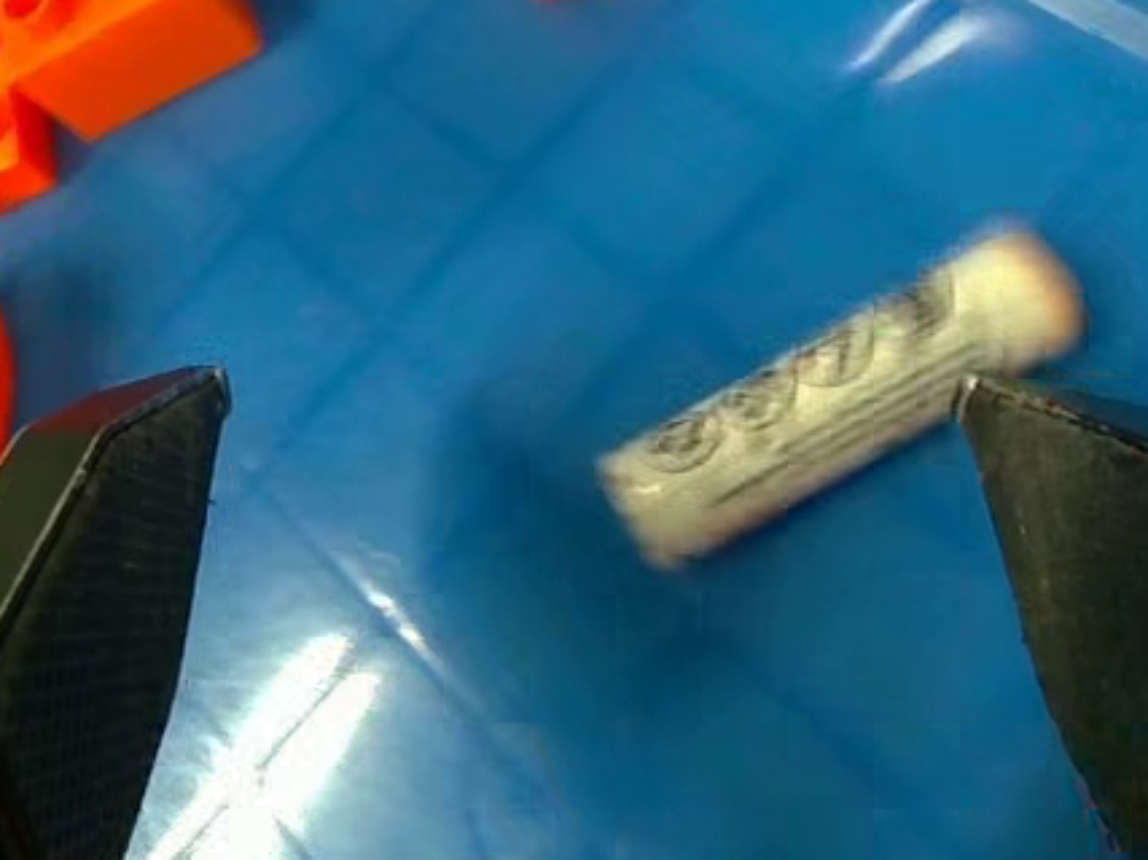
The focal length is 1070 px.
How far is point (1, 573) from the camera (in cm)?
6.5
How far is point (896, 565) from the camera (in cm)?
10.6
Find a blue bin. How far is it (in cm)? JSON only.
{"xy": [471, 176], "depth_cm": 13.7}
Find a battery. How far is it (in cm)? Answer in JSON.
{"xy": [837, 396], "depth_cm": 10.7}
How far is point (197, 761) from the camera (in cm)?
12.5
